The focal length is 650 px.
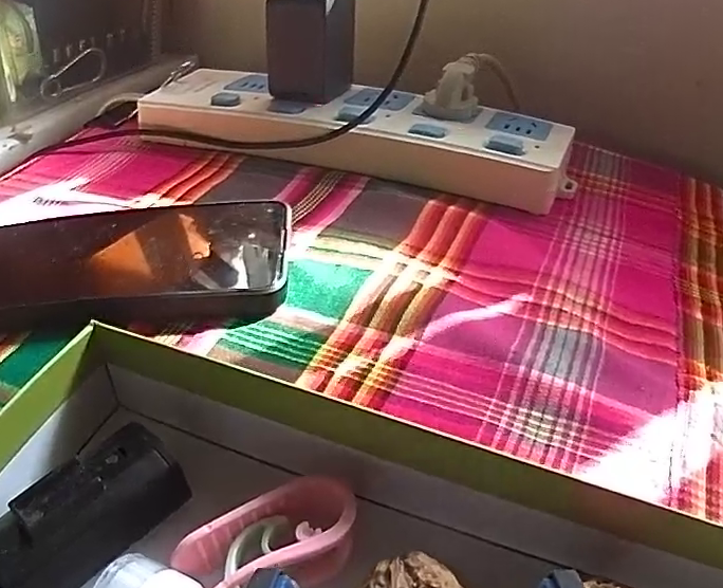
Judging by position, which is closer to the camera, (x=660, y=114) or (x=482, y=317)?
(x=482, y=317)

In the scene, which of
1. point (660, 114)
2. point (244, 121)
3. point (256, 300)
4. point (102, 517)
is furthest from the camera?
point (660, 114)

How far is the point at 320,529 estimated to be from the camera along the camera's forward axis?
0.150 metres

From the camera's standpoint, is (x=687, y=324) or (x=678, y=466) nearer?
(x=678, y=466)

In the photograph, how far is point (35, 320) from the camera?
23.5 centimetres

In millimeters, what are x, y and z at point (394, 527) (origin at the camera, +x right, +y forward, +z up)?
(9, 165, -62)

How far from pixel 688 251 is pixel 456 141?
13.0 centimetres

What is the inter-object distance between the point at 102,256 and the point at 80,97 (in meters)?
0.290

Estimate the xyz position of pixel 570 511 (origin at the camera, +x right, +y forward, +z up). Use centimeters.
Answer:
(5.0, 14.2, -5.0)

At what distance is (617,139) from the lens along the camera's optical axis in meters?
0.423

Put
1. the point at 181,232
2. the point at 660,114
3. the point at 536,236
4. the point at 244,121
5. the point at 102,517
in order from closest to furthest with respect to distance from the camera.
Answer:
the point at 102,517, the point at 181,232, the point at 536,236, the point at 244,121, the point at 660,114

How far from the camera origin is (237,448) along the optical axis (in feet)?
0.599

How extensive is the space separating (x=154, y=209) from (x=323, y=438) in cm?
17.0

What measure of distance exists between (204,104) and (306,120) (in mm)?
69

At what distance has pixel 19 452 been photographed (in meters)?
0.160

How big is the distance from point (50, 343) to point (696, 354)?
0.252m

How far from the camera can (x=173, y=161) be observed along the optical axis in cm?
36.5

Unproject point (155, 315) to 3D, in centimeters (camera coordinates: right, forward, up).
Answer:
(-7.8, 23.8, -0.6)

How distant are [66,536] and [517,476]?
0.364 feet

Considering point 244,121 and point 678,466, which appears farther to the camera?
point 244,121

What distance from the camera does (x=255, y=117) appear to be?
354 mm

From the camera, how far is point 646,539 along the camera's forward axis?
137mm

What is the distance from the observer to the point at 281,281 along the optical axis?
242mm
